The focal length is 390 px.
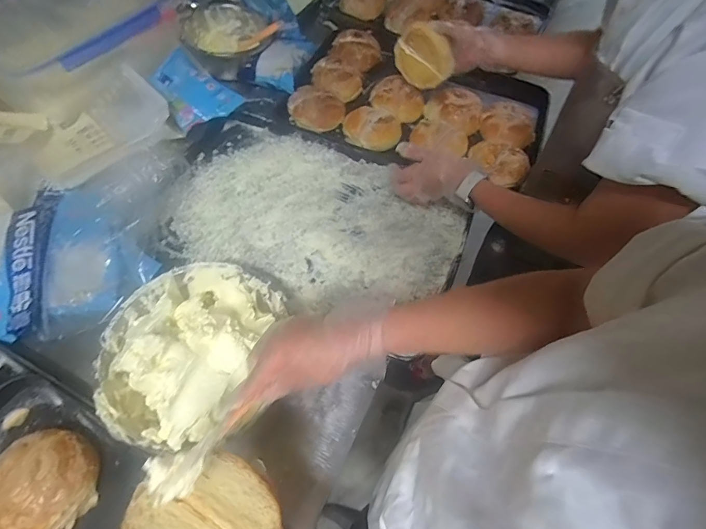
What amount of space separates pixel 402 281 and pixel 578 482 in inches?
19.67

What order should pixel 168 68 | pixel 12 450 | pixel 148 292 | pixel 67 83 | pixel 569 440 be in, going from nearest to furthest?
pixel 569 440
pixel 12 450
pixel 148 292
pixel 67 83
pixel 168 68

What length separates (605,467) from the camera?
0.209 meters

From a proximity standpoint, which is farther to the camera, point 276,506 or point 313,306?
point 313,306

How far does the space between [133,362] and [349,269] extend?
37.8 cm

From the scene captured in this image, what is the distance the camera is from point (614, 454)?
209 mm

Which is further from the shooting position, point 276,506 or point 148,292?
point 148,292

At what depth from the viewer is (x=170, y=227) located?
74.5 centimetres

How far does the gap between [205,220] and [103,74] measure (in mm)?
362

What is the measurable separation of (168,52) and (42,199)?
45.2 centimetres

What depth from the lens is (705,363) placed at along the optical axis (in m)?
0.205

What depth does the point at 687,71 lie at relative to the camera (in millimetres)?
358

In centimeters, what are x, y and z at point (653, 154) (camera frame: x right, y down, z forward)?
(28.9, -10.6, 37.2)

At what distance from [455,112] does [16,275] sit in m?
0.900

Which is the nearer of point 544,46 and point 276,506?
point 276,506

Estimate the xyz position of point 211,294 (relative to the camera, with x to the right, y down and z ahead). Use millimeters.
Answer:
(-241, 51, 659)

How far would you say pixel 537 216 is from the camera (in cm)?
53.2

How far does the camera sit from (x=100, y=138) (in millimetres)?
762

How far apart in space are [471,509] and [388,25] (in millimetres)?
1187

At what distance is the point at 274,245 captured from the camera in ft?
2.406

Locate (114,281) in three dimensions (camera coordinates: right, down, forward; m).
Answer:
(-0.397, 0.029, 0.646)

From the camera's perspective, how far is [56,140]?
754mm

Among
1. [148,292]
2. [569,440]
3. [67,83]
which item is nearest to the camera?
[569,440]
